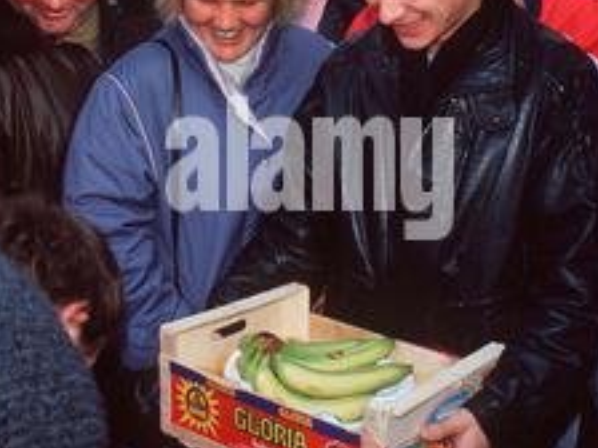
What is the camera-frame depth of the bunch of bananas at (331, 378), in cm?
199.7
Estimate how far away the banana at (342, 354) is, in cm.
205.7
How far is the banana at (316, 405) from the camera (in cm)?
193.9
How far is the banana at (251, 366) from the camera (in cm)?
205.1
